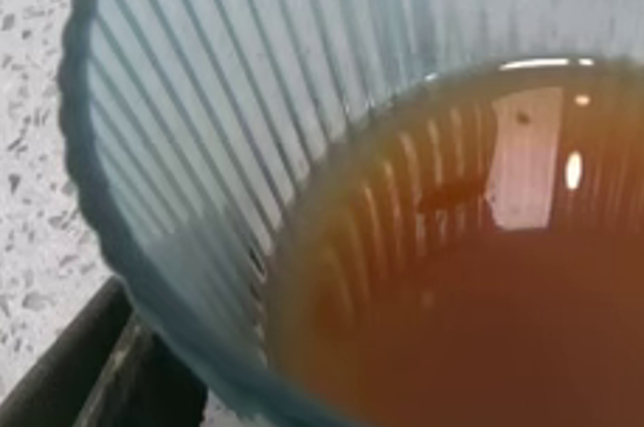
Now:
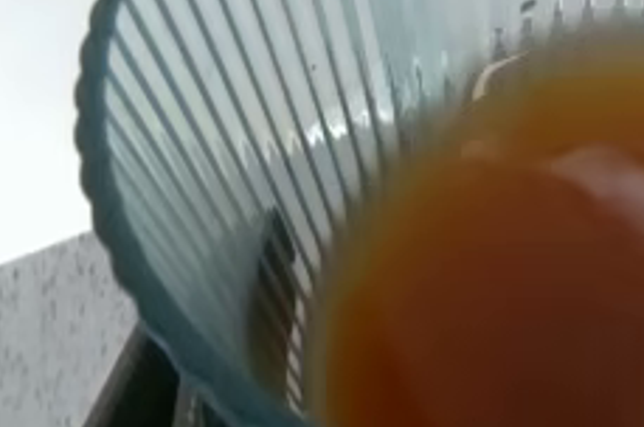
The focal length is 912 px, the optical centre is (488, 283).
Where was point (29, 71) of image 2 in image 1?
out of view
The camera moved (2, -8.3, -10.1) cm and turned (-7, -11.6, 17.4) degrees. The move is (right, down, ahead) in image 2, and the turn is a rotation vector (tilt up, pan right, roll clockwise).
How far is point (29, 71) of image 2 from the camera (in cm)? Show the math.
In image 1: out of view, so can't triangulate
Depth by eye ≈ 30.1 cm
